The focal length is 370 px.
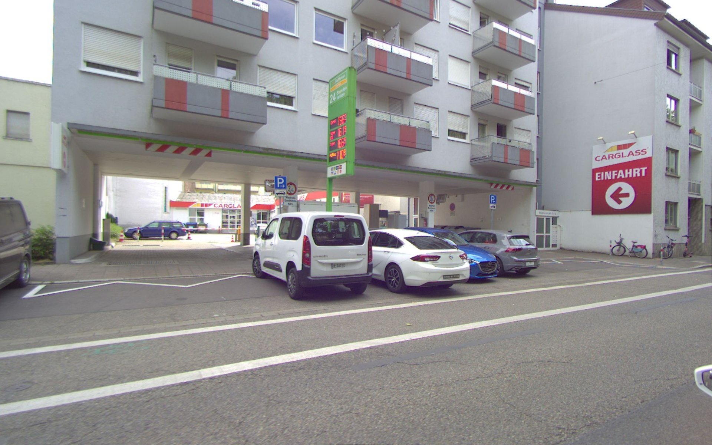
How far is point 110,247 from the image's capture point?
15926mm

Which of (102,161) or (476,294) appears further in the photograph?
(102,161)

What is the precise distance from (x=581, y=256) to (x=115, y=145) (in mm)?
20778

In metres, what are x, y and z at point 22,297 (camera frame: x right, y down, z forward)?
(-6.33, 1.30, 6.87)

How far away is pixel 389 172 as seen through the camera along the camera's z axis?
18037 mm

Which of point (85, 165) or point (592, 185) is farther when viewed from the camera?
point (592, 185)

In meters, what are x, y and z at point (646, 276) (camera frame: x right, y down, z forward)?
(9.13, 1.57, 11.58)

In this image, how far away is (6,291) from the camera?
7355 mm

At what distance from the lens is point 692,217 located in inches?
916

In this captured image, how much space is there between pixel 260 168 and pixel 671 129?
22989 millimetres

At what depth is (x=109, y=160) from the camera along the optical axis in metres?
15.9

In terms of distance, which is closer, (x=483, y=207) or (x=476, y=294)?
(x=476, y=294)

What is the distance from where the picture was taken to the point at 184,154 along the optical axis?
14137 mm

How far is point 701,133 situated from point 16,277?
33689mm

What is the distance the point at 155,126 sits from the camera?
12.1 metres

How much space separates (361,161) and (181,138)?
7.00 metres

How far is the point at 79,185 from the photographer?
13102 mm

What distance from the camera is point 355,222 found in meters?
8.14

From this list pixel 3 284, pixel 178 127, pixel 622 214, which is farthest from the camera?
pixel 622 214

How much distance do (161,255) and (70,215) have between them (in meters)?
2.84

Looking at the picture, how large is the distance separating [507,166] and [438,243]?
589 inches

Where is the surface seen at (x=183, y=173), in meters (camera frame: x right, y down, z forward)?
(-9.45, -2.68, 19.64)

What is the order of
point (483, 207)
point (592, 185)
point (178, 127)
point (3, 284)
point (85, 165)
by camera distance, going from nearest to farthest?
point (3, 284) → point (178, 127) → point (85, 165) → point (592, 185) → point (483, 207)
